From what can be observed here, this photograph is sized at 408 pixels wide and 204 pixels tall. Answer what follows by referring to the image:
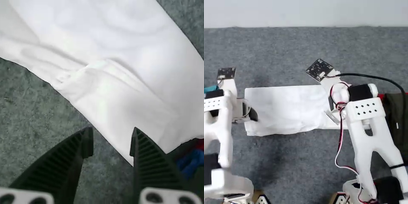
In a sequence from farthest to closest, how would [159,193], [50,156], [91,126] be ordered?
[91,126], [50,156], [159,193]

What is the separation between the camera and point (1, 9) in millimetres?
179

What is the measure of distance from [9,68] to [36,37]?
0.041m

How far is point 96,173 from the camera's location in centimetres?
23.0

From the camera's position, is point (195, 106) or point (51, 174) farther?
point (195, 106)

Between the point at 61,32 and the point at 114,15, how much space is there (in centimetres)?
5.5

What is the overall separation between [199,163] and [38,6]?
0.725ft

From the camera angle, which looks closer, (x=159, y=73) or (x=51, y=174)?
(x=51, y=174)

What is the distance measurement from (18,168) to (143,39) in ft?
0.644

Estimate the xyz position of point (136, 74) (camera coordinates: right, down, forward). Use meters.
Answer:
(0.037, -0.029, 0.201)

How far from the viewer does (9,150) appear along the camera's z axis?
211 millimetres

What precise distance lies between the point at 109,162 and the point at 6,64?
154 millimetres

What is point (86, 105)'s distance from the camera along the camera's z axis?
0.679ft

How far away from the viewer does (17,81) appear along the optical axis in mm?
196

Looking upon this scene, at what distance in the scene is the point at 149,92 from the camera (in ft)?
0.670

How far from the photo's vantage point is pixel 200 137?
0.669ft

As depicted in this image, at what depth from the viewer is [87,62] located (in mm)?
197

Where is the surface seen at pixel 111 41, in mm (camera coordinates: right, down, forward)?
(9, -62, 197)

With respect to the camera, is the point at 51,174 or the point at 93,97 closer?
the point at 51,174

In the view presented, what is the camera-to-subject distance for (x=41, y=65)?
0.640 feet

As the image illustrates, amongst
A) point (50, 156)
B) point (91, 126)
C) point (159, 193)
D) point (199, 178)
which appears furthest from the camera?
point (91, 126)

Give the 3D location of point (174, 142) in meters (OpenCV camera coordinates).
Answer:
(0.080, 0.045, 0.211)
